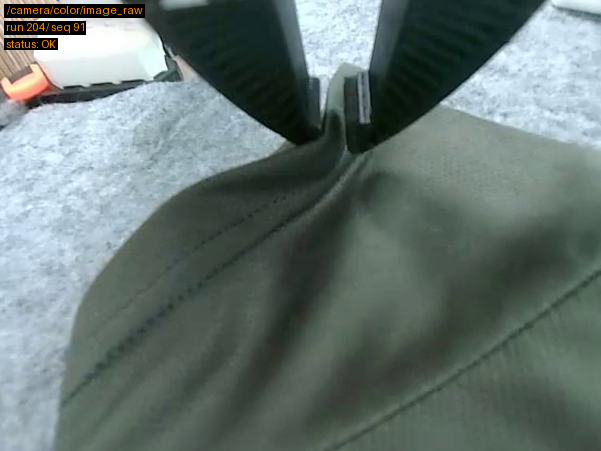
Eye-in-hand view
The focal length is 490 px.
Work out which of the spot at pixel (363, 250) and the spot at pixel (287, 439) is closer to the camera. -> the spot at pixel (287, 439)
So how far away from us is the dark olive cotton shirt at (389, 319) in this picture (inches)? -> 4.2 inches
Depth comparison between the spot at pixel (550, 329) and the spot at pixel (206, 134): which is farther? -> the spot at pixel (206, 134)
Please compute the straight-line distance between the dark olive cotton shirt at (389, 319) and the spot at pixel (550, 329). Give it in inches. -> 1.2 inches
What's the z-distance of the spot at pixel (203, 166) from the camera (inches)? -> 6.4 inches
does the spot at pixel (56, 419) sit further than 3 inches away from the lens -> yes
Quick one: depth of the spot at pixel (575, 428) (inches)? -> 3.3 inches
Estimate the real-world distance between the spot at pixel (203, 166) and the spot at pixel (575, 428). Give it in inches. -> 4.9 inches
